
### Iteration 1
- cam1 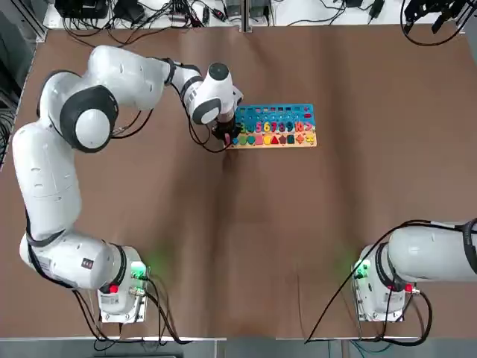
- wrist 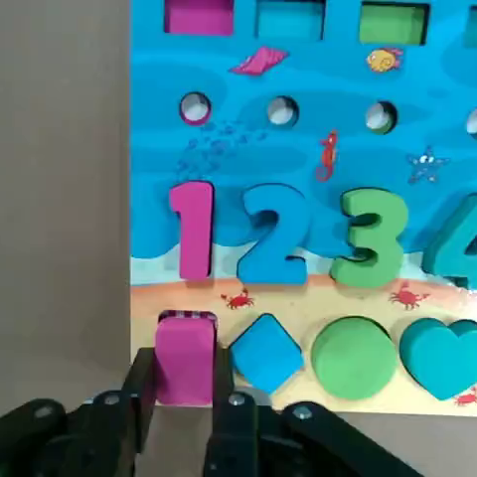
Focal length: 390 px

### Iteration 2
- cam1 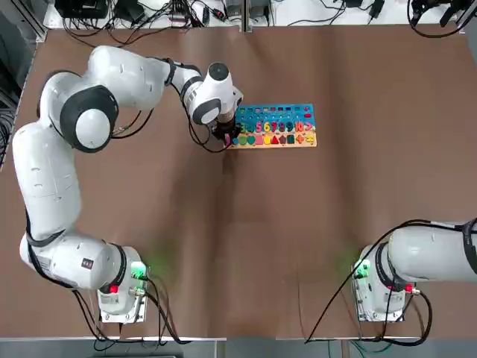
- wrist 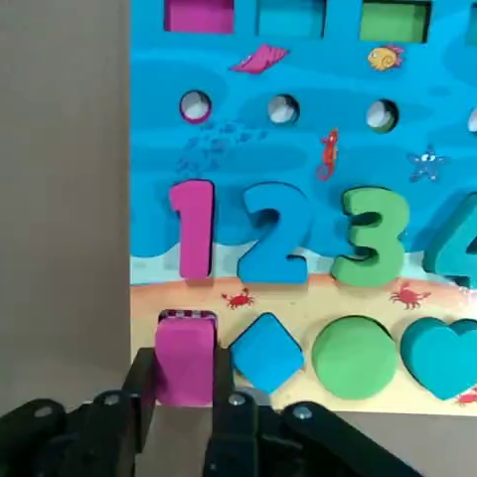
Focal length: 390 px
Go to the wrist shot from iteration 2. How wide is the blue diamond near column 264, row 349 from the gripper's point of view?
2.7 centimeters
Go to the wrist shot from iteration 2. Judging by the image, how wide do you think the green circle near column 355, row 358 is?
3.5 centimeters
